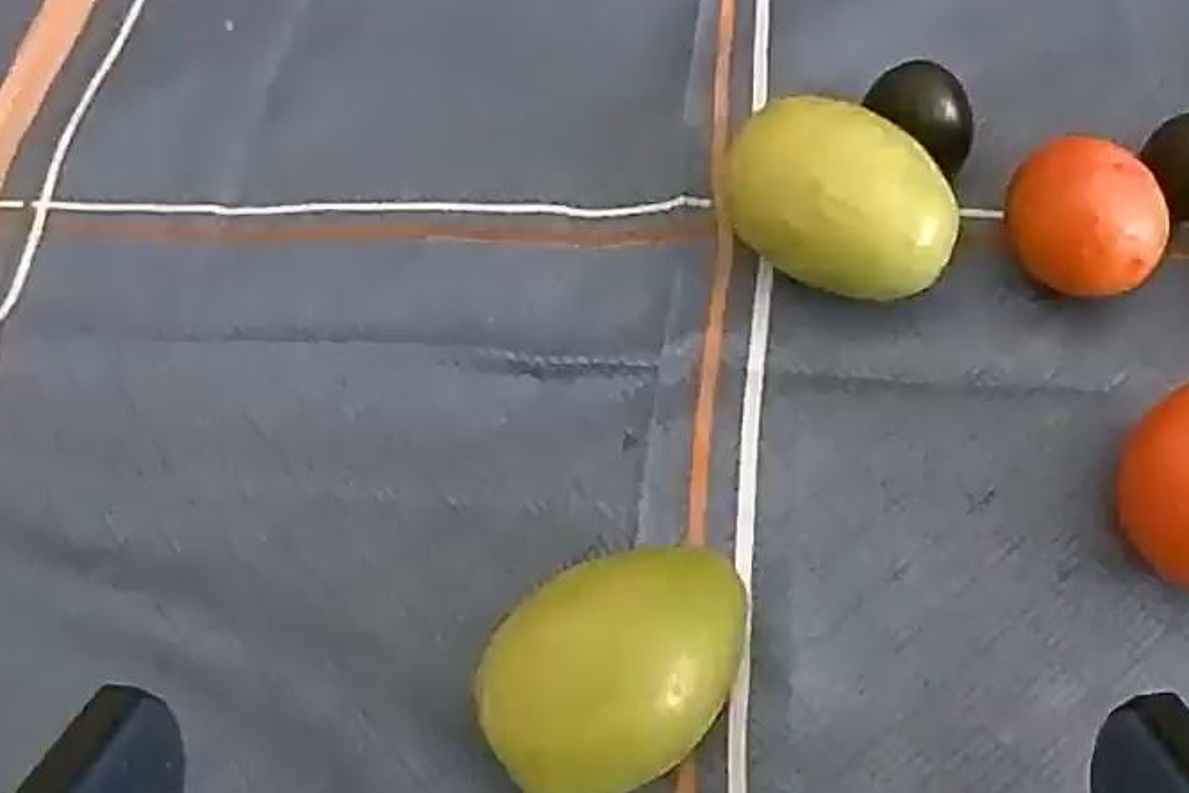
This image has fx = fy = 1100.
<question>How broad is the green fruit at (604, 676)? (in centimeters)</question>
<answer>5.1cm</answer>
